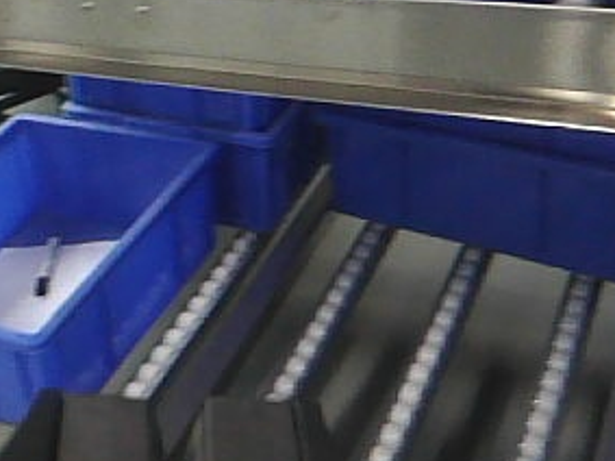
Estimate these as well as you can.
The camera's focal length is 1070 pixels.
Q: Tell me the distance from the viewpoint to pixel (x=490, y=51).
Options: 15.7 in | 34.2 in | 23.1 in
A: 34.2 in
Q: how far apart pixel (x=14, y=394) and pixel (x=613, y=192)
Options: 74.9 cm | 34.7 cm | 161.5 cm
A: 74.9 cm
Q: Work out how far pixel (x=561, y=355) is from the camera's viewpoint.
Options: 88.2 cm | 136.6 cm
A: 136.6 cm
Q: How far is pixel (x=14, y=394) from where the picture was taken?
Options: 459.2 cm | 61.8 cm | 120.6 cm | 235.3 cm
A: 120.6 cm
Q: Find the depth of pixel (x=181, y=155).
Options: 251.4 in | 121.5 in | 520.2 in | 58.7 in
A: 58.7 in
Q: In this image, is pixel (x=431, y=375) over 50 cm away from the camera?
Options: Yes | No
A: Yes
